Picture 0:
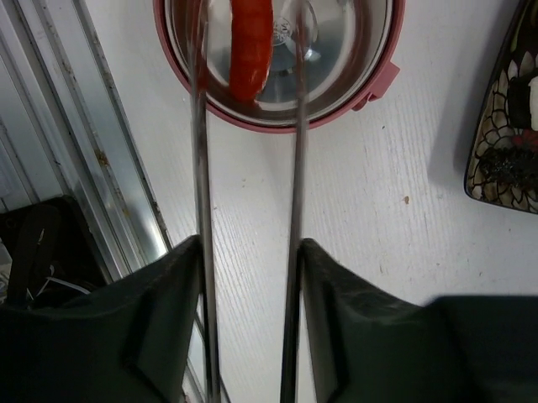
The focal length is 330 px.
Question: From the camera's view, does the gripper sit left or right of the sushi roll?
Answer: left

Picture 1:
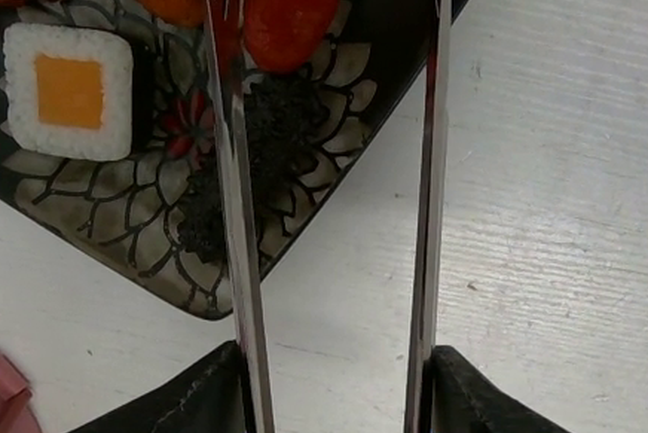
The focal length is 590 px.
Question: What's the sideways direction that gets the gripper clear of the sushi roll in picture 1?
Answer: right

